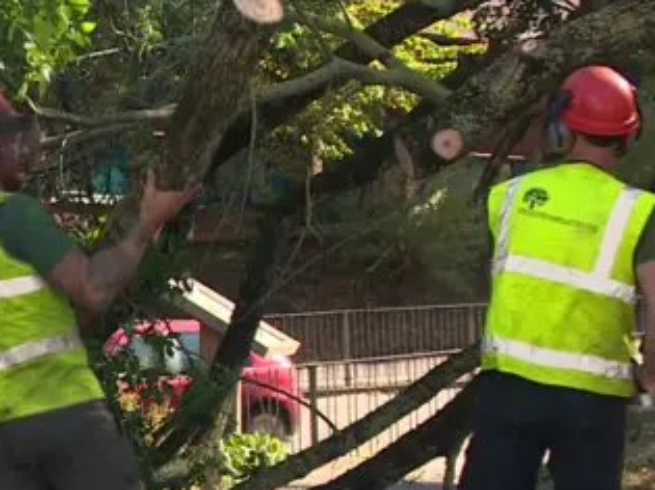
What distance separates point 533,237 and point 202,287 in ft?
9.92

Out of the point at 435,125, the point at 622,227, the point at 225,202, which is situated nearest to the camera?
the point at 622,227

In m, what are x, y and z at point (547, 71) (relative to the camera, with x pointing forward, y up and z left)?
(5.70, 0.62, -0.79)

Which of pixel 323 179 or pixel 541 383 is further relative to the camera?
pixel 323 179

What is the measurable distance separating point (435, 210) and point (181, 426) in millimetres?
20507

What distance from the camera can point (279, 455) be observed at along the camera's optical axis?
6.85 meters

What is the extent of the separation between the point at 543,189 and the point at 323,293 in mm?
20787

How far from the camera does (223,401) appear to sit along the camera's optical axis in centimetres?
637

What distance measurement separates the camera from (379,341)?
82.0 ft

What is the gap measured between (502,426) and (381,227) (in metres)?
3.23

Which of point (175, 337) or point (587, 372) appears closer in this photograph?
point (587, 372)

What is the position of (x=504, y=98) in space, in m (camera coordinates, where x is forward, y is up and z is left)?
(5.66, 0.53, -0.63)

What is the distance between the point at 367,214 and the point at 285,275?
2.92 ft

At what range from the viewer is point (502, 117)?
5702mm

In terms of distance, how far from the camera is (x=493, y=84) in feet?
18.8

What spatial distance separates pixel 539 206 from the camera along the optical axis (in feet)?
14.8

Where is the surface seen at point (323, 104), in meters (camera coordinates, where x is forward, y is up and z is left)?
(7.65, 0.69, 0.02)

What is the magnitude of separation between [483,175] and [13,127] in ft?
11.3

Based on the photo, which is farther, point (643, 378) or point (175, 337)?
point (175, 337)

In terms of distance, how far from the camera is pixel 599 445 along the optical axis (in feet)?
14.7

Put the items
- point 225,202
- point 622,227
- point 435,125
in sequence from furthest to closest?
point 225,202
point 435,125
point 622,227

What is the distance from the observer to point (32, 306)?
422 cm

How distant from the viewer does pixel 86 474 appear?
4.21m
